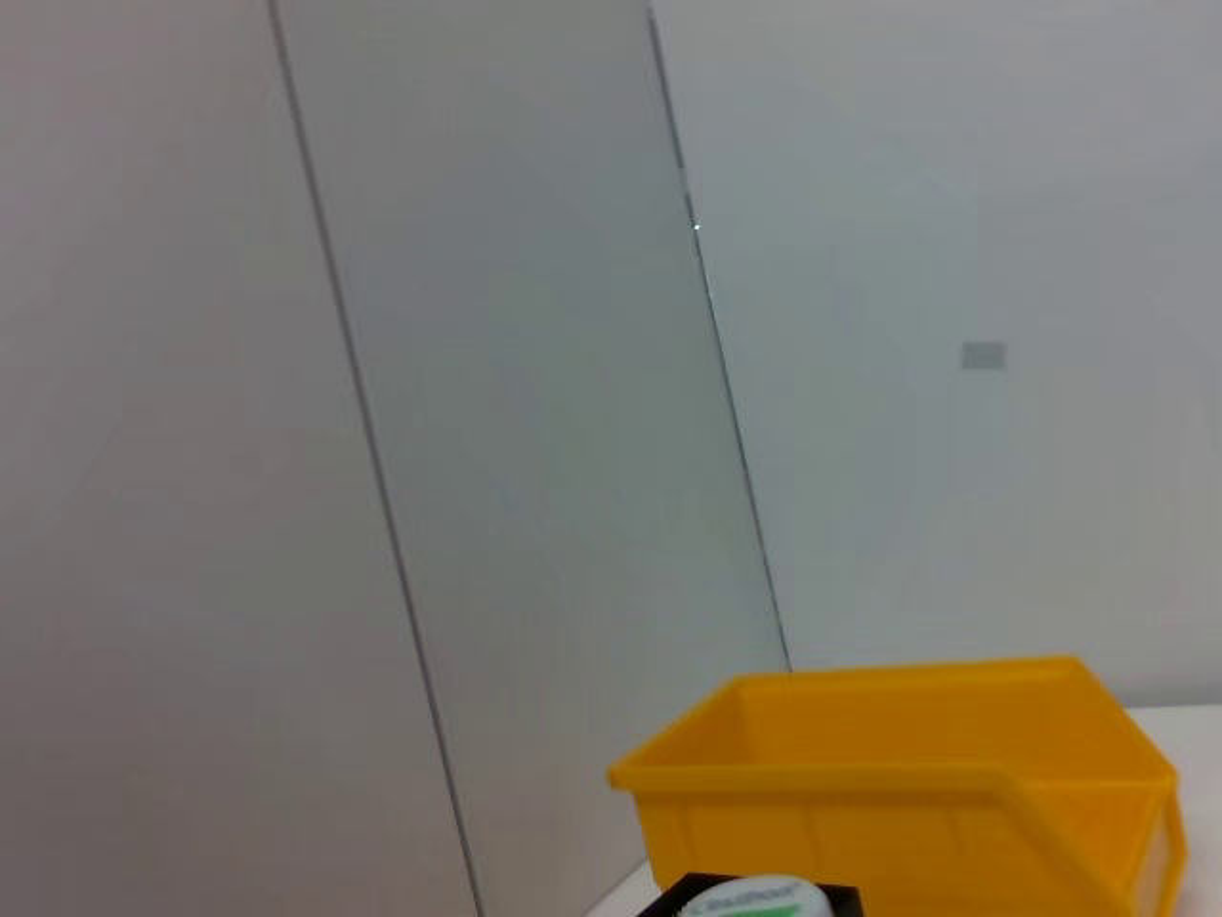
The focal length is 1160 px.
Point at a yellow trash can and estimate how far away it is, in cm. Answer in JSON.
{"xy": [898, 784], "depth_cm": 46.2}
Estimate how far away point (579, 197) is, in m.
0.795
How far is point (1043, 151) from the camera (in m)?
0.794
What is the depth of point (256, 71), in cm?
58.1
